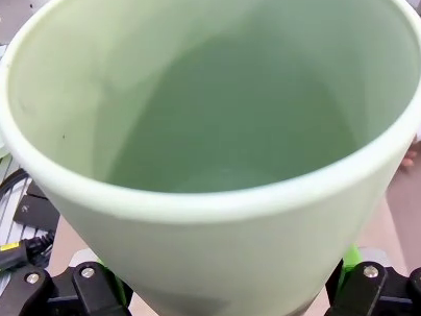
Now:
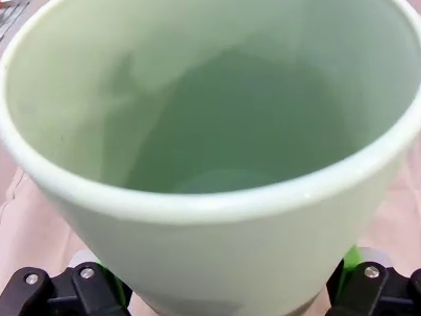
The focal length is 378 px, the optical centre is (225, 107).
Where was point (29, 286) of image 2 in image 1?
on the gripper
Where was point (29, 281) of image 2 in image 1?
on the gripper
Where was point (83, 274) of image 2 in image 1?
on the gripper
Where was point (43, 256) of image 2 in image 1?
out of view
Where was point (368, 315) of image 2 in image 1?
on the gripper
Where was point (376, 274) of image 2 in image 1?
on the gripper
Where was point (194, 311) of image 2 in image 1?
on the gripper
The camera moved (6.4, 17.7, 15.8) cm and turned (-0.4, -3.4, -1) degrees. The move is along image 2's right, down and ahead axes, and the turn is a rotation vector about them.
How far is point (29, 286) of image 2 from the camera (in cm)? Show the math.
Match in image 1: it moves with the camera, so can't triangulate
Depth ~ 8.4 cm
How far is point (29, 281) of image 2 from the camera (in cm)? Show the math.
Match in image 1: it moves with the camera, so can't triangulate
Depth ~ 8.8 cm
